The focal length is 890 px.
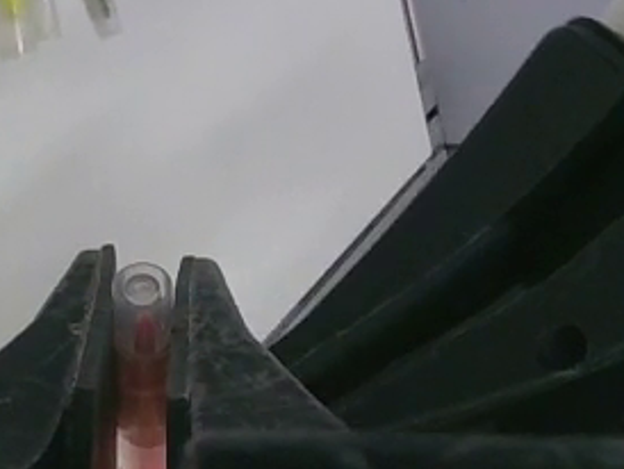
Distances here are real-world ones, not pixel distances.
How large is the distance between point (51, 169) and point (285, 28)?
0.196 metres

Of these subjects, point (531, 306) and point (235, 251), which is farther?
point (235, 251)

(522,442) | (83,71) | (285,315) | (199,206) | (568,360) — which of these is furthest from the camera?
(285,315)

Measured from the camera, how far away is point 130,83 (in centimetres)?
39.7

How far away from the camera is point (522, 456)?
35 mm

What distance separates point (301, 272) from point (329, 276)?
3.2 centimetres

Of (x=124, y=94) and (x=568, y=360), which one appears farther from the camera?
(x=124, y=94)

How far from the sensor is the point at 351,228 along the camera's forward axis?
0.582 m

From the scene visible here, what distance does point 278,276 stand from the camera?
50.9cm

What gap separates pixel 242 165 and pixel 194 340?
377 mm

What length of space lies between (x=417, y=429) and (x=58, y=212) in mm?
239

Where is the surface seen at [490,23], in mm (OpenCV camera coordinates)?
(133, -159, 684)

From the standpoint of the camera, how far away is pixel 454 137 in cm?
75.0

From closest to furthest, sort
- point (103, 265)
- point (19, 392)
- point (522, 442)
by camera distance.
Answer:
point (522, 442) < point (19, 392) < point (103, 265)

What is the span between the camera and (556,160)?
6.61 inches

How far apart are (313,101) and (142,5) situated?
156mm

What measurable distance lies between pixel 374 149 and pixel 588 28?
427 millimetres

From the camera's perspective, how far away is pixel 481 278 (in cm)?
17.3

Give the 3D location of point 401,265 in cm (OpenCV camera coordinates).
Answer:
(1.6, 0.6, 17.3)

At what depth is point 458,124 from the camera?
73.9 cm

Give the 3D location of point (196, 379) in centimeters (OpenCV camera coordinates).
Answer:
(-1.2, 1.5, 9.1)

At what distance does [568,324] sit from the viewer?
0.160 meters

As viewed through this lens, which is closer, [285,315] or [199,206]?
[199,206]
